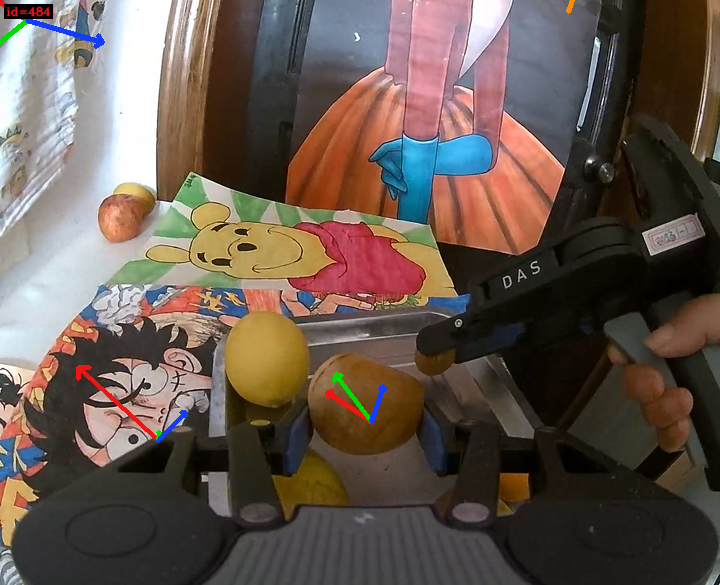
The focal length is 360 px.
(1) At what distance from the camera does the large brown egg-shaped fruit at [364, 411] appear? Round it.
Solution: About 5 inches
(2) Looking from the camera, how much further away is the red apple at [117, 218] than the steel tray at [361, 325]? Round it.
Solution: About 3 inches
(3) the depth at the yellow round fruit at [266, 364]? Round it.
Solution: About 8 inches
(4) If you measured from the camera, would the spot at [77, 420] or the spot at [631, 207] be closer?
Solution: The spot at [77, 420]
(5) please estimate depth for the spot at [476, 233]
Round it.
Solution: About 30 inches
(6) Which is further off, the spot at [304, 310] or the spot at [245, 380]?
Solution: The spot at [304, 310]
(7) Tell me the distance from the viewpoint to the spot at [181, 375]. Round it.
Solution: About 9 inches
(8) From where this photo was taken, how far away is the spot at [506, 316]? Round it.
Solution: About 6 inches
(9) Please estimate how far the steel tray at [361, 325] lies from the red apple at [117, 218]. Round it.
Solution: About 13 inches
